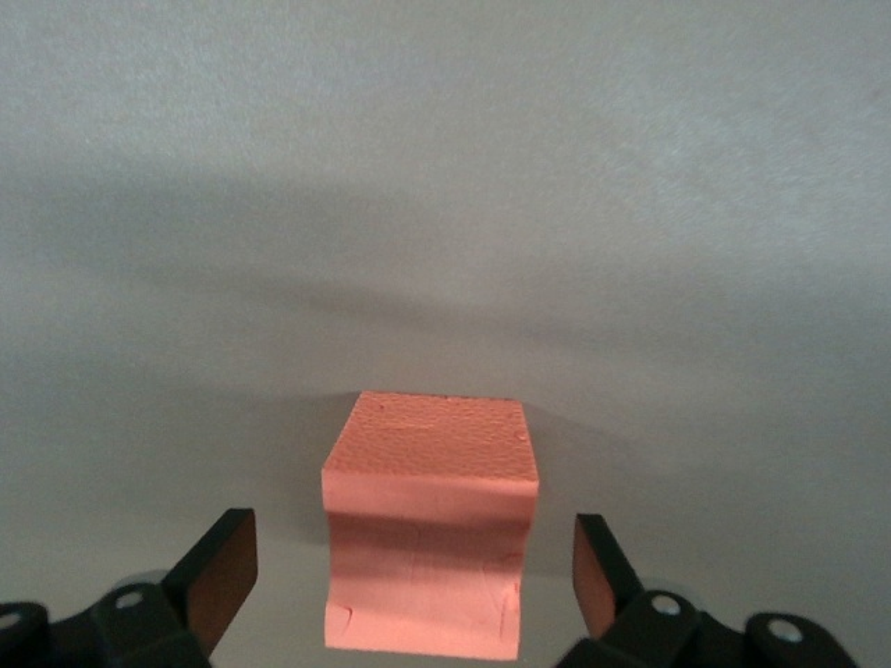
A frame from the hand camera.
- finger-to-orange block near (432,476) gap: 1.3 inches
